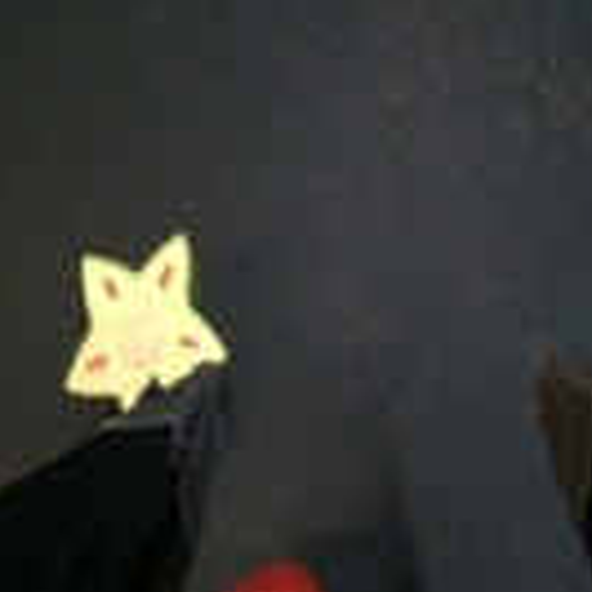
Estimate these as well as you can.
point 389,563 depth (from camera): 0.216 m.
the starfruit seen at 144,318 depth (from camera): 0.212 m.
point 15,37 depth (from camera): 0.270 m.
point 482,545 depth (from camera): 0.214 m.
point 331,11 depth (from camera): 0.258 m.
